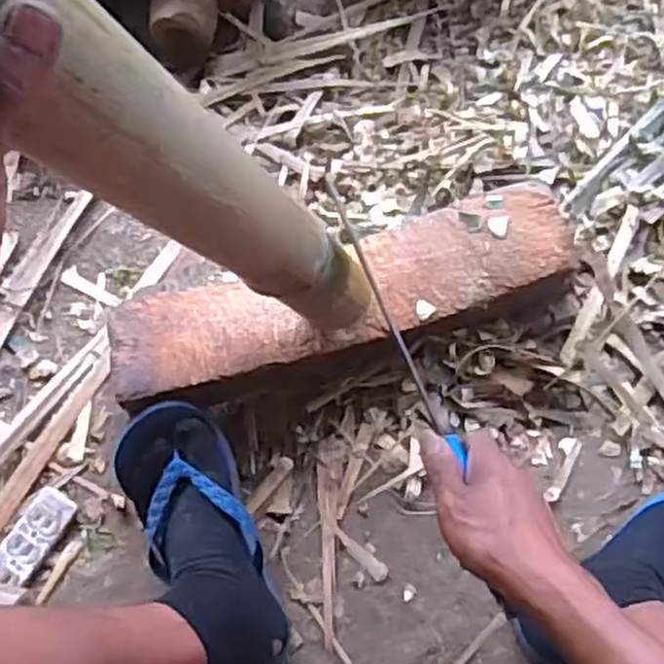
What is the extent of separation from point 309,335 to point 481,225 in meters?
0.195

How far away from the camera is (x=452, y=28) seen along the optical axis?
0.987 meters

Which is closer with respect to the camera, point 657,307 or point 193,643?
point 193,643

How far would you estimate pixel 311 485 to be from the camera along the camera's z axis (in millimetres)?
742

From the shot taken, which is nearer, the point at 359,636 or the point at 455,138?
the point at 359,636

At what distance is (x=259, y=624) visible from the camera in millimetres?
645

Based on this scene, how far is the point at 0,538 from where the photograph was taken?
0.766 m

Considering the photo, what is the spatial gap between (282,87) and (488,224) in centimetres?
38.0

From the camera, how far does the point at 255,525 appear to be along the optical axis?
0.712m

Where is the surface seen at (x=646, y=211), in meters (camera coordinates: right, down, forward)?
(0.340, -0.130, 0.815)

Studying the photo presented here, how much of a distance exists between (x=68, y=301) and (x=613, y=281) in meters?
0.603

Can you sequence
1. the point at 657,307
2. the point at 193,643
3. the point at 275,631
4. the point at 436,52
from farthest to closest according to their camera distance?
the point at 436,52
the point at 657,307
the point at 275,631
the point at 193,643

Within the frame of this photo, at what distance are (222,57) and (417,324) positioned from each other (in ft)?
1.660

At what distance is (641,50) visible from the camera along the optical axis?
3.145 ft

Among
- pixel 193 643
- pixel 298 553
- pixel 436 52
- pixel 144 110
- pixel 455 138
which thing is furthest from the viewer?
pixel 436 52

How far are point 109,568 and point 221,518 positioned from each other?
159 millimetres

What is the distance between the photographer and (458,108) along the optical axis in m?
0.917

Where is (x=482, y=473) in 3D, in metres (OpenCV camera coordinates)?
(0.096, 0.090, 0.482)

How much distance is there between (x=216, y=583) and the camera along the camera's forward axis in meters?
0.626

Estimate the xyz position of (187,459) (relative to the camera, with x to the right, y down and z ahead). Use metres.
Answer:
(-0.133, 0.117, 0.700)

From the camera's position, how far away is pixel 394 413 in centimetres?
76.1

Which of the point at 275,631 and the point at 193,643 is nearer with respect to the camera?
the point at 193,643

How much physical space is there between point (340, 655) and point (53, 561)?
0.973 ft
